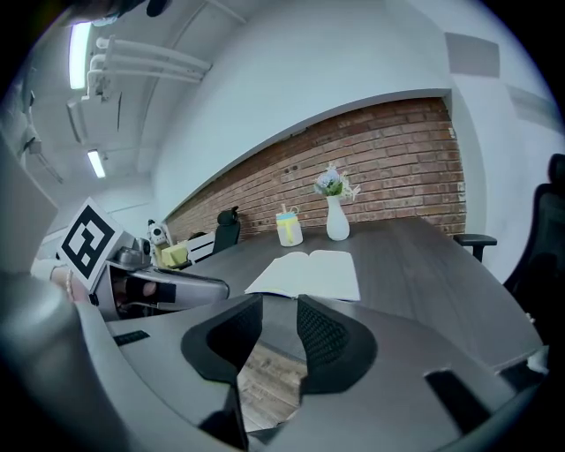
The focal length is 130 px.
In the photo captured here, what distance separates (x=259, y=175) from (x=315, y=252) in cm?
85.9

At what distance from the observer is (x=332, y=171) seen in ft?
1.502

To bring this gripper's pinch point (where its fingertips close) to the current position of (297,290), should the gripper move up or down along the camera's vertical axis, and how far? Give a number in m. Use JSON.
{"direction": "down", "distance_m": 0.091}

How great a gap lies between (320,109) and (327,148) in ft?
0.786

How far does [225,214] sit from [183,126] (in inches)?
59.10

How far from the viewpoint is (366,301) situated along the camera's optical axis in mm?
218

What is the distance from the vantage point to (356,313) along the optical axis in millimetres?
66

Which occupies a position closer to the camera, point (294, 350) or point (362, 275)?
point (294, 350)

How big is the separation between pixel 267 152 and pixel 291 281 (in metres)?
0.972

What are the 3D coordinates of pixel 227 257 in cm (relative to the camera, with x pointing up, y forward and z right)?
(-15.2, 71.0, -29.1)

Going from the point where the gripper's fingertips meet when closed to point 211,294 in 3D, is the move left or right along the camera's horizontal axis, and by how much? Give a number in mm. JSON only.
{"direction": "left", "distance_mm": 66}

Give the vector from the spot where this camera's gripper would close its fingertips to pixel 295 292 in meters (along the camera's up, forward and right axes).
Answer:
(-0.094, 0.189, 0.044)

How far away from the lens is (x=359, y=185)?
2.284 ft

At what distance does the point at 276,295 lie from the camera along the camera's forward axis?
315 mm

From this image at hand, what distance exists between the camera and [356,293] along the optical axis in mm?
243

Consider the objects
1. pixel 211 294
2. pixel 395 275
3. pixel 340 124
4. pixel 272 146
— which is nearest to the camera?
pixel 211 294

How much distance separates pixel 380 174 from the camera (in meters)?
0.612

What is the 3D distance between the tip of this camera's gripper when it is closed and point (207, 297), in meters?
0.075

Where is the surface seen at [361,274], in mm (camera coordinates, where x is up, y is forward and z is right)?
(-115, 302, 211)

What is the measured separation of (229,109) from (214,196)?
0.930 metres

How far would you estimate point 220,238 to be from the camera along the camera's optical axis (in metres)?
1.197

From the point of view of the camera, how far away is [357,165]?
66.8 centimetres

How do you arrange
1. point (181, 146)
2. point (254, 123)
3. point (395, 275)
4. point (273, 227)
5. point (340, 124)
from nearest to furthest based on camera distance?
point (395, 275) < point (340, 124) < point (254, 123) < point (273, 227) < point (181, 146)

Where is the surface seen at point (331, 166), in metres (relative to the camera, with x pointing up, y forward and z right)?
(0.247, 0.470, 0.202)

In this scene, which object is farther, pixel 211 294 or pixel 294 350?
pixel 294 350

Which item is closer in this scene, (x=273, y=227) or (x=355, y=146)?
(x=355, y=146)

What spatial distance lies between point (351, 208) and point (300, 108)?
678 mm
